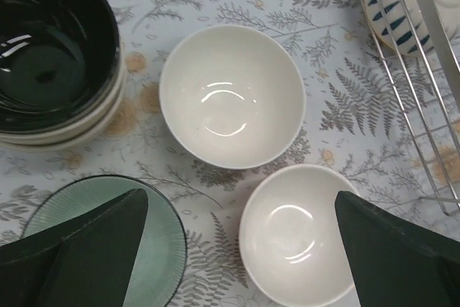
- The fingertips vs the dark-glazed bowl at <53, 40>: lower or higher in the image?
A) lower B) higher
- A
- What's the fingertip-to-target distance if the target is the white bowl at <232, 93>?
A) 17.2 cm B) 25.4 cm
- A
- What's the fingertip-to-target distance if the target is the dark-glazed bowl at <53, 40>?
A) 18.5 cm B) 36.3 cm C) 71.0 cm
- A
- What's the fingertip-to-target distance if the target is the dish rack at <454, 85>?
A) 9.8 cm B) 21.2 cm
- B
